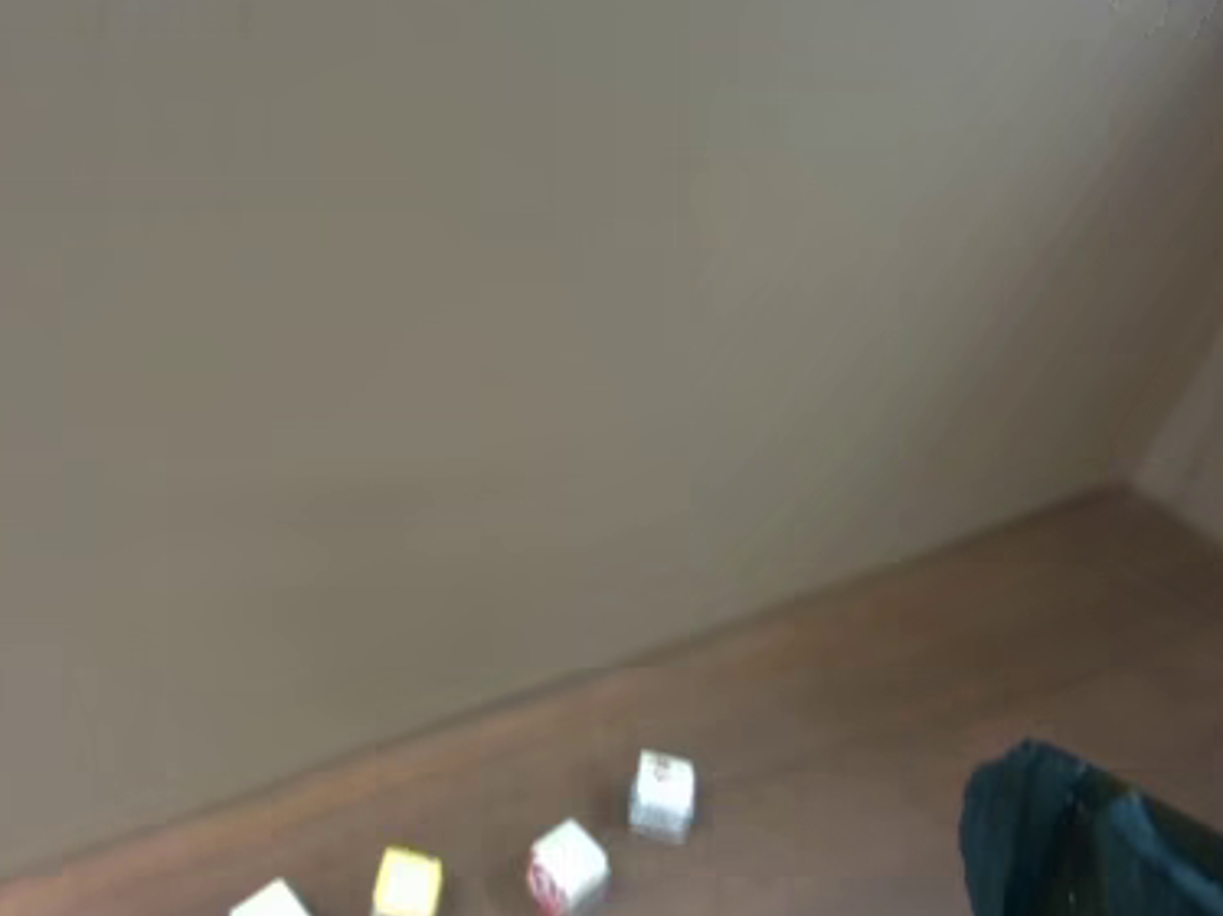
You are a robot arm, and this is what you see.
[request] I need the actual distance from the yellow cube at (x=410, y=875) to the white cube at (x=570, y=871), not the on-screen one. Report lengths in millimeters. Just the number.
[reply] 83
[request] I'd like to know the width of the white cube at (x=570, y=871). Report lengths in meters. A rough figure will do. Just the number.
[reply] 0.04
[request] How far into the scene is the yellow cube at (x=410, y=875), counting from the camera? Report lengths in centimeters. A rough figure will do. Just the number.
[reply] 54
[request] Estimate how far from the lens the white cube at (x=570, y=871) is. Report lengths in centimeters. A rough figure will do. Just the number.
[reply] 55
